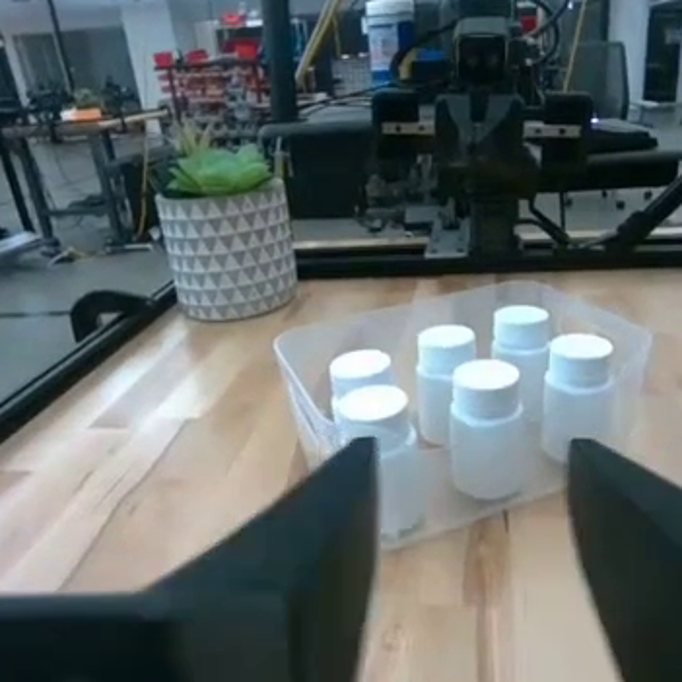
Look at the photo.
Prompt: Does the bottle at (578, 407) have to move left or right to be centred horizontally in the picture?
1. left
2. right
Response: 1. left

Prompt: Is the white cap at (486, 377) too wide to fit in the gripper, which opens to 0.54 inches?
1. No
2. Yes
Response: 2. Yes

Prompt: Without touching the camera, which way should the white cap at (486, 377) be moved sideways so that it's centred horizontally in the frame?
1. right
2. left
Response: 2. left

